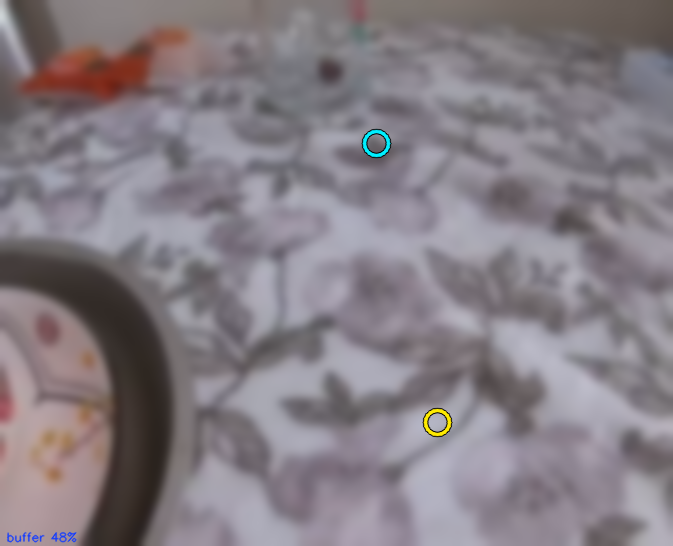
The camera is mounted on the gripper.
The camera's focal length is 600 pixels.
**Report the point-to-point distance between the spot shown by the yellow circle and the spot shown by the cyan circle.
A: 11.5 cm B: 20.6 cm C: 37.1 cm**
B

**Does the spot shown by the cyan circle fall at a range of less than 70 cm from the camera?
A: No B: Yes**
B

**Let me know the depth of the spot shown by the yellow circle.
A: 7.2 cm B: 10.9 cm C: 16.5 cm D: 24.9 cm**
D

